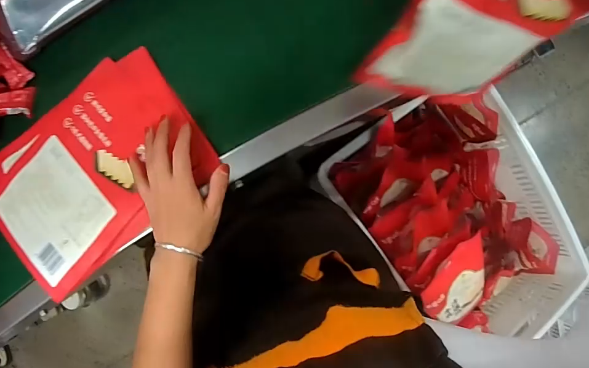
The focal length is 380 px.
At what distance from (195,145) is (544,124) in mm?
1336

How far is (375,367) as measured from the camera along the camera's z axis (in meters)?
0.22

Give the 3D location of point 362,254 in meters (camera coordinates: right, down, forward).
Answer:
(0.098, 0.102, 0.535)

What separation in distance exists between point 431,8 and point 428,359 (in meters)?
0.29

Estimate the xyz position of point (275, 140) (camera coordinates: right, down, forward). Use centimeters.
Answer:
(-2.6, -5.8, 50.7)

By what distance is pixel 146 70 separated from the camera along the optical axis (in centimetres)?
48.1

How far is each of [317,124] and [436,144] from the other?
534 mm

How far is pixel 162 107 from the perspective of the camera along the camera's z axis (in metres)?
0.48

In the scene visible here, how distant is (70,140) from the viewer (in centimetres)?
47.0

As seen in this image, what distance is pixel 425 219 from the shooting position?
2.420ft

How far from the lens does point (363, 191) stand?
779 millimetres

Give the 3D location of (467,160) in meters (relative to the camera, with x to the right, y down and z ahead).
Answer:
(0.458, -0.071, 0.932)

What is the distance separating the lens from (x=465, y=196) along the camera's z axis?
3.299ft

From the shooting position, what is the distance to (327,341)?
0.26 m

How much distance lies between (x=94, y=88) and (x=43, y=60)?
15.9 centimetres

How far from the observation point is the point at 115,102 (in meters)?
0.47
